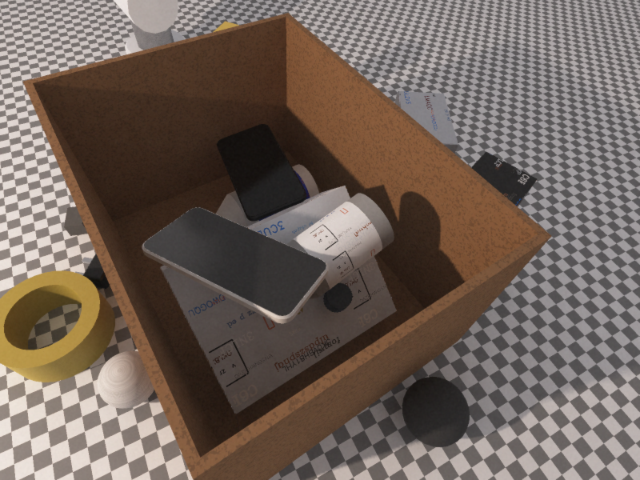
I want the one farther from the camera, the ball at (435, 411) or the block at (74, 222). -> the block
The bottle at (346, 238) — depth? Measure in millimeters. -> ~364 millimeters
Tell me the distance from the camera to the phone at (238, 263). Measure in millimeters. -> ~337 millimeters
I'd like to know which is nearer the camera: the spot at pixel (636, 14) or the spot at pixel (222, 112). -> the spot at pixel (222, 112)
The spot at pixel (342, 252) closer than 900 millimeters to the lens? Return a boolean. -> true
the depth at the spot at pixel (548, 175)? Measure in millimeters. -> ~679 millimeters
How far into the scene is the spot at pixel (386, 134), counting from the camera? Measure in millimeters. -> ~429 millimeters
